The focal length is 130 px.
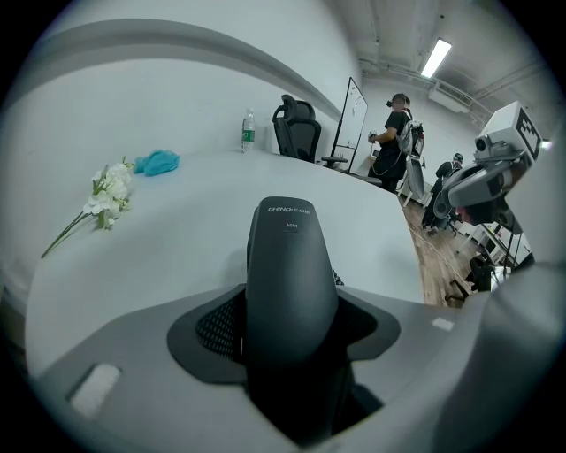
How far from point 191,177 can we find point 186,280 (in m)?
0.332

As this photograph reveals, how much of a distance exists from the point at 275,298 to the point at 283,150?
1290 mm

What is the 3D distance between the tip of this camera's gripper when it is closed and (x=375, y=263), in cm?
14.2

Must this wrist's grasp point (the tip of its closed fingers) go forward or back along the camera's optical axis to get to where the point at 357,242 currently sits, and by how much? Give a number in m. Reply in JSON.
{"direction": "forward", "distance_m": 0.095}

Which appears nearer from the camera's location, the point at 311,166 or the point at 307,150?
the point at 311,166

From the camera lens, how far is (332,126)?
2.225 metres

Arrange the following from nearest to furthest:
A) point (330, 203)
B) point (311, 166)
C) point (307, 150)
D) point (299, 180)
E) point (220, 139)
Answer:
1. point (330, 203)
2. point (299, 180)
3. point (311, 166)
4. point (220, 139)
5. point (307, 150)

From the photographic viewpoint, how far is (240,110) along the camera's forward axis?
808 millimetres

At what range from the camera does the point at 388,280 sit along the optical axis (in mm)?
150

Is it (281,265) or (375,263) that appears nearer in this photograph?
(281,265)

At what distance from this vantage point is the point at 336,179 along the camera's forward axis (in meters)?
0.468

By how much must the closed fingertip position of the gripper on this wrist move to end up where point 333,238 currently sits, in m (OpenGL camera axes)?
(0.070, 0.032, -0.096)

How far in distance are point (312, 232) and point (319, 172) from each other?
1.514ft

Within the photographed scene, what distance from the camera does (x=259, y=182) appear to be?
33.9 cm

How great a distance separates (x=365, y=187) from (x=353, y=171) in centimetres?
385.3

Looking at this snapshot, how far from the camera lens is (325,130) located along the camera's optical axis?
2.101 m

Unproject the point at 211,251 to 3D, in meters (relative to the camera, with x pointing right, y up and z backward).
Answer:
(-0.092, -0.033, -0.154)

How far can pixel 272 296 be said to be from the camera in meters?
0.078

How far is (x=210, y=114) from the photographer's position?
655 mm

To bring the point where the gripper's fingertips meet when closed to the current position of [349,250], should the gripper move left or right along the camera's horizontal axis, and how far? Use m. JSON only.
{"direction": "right", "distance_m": 0.090}

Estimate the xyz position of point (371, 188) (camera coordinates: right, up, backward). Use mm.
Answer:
(339, 142, -459)

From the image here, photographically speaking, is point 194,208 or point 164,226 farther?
point 194,208

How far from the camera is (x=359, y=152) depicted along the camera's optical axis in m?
3.243

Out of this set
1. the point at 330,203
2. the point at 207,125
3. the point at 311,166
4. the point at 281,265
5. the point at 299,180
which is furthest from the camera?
the point at 207,125

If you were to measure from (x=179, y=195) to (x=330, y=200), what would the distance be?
34.9 cm

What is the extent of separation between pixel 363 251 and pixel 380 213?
0.184 meters

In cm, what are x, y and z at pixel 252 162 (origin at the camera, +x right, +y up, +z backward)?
(-13.2, 25.5, -50.3)
